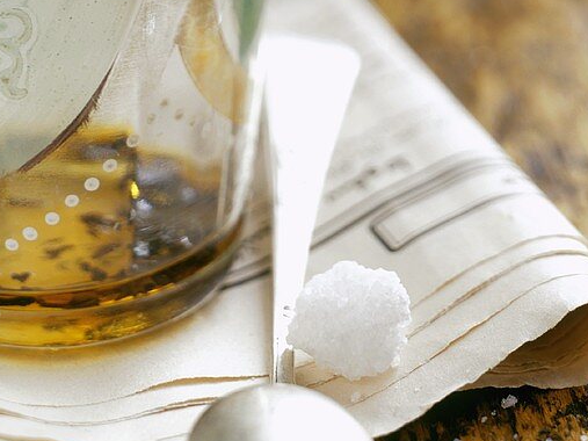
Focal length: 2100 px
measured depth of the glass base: 28.1 centimeters.
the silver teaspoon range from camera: 25.6 centimeters.
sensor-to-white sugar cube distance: 27.3 centimeters.
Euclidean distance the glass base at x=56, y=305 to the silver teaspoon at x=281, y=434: 4.0 centimeters.
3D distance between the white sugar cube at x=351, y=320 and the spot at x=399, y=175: 4.4 centimeters.
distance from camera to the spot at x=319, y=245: 30.1 centimeters.
